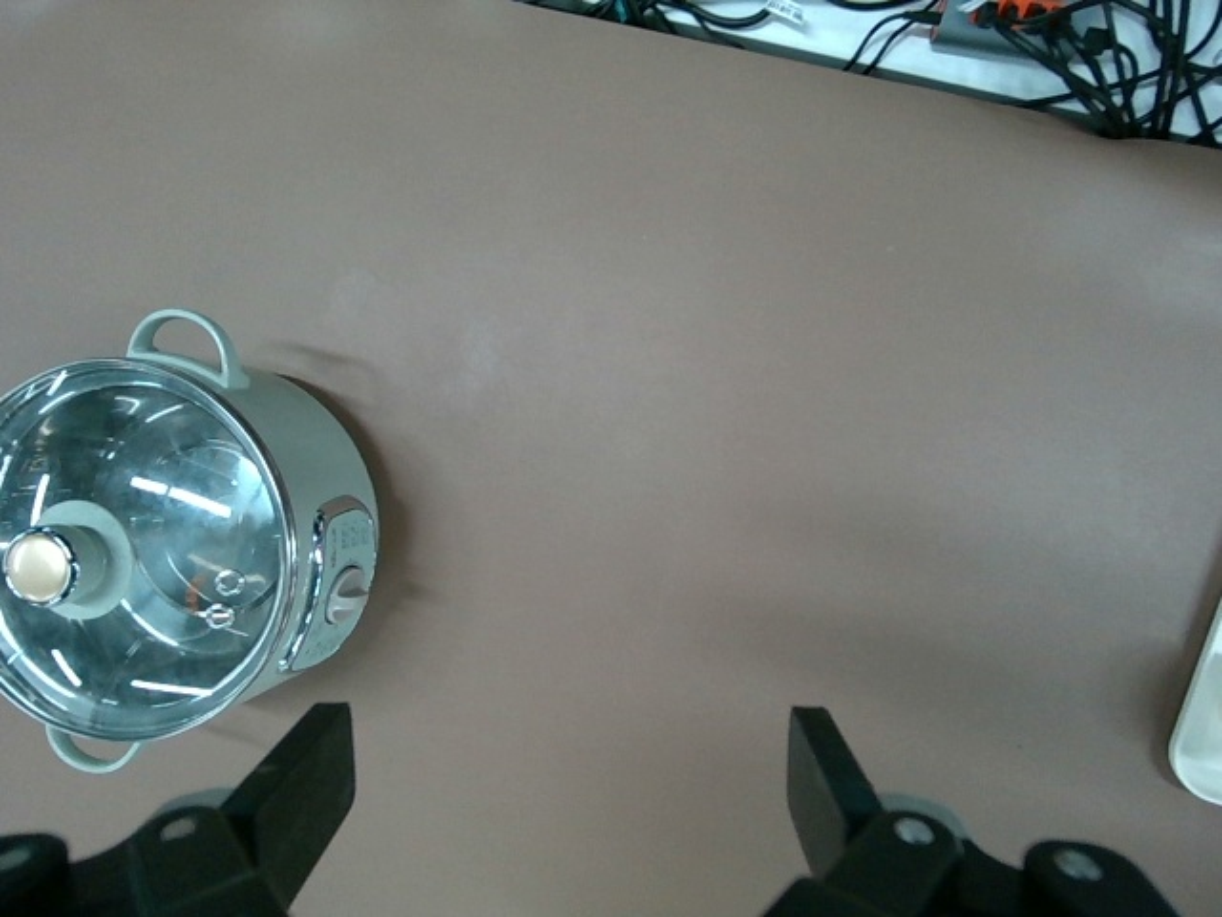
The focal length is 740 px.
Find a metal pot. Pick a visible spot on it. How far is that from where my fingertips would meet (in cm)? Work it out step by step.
Where the fingertips would meet: pixel (570, 746), depth ≈ 16.4 cm
Metal pot: pixel (188, 511), depth ≈ 53.3 cm
Ahead = object depth - fingertip depth = 53.3 - 16.4 = 36.9 cm
Right of the fingertips ≈ -30.0 cm
Down from the fingertips ≈ -3.0 cm
Total distance = √(ahead² + right² + down²) = √(36.9² + (-30.0)² + (-3.0)²) = 47.7 cm
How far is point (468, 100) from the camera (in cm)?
55.7
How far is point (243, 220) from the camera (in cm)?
58.1
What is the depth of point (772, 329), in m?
0.54
